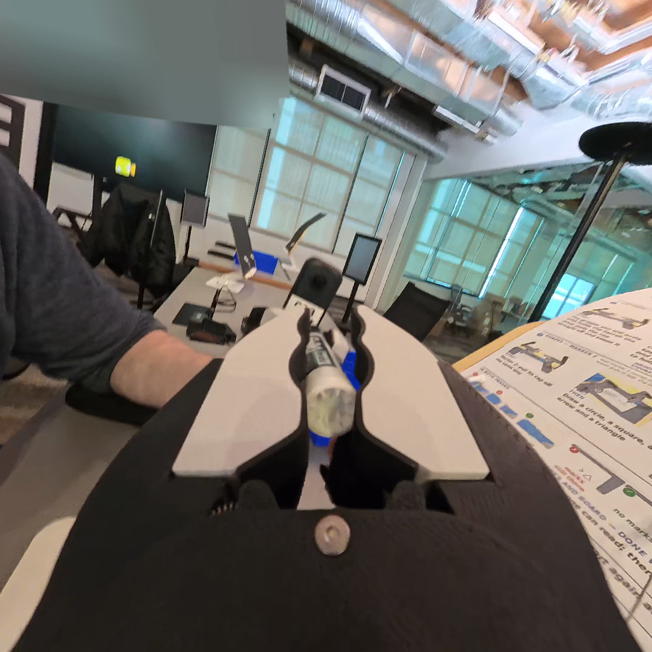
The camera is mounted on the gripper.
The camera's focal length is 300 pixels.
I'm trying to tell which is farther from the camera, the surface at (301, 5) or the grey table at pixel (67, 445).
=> surface at (301, 5)
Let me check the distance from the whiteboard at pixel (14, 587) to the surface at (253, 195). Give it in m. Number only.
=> 5.32
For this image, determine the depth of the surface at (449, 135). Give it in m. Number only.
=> 4.59
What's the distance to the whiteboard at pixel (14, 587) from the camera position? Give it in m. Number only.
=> 0.24
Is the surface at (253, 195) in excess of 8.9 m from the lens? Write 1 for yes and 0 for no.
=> 0
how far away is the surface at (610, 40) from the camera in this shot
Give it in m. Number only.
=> 2.24
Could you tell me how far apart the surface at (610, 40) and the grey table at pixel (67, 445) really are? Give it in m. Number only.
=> 3.90
